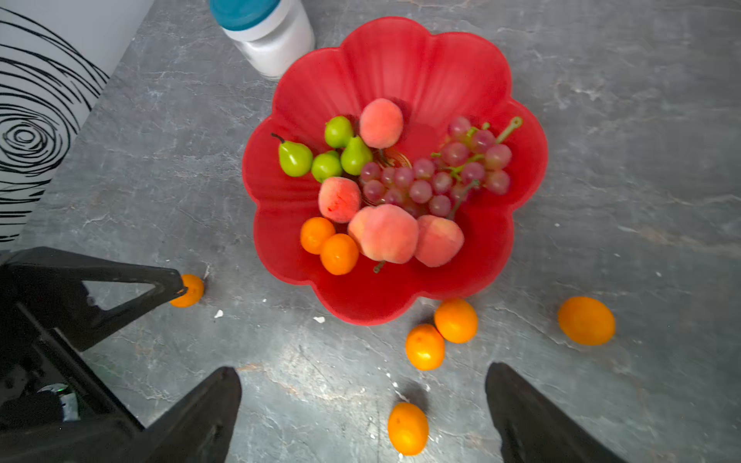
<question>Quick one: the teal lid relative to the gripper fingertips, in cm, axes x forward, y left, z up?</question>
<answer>(15.2, 11.7, 24.2)</answer>
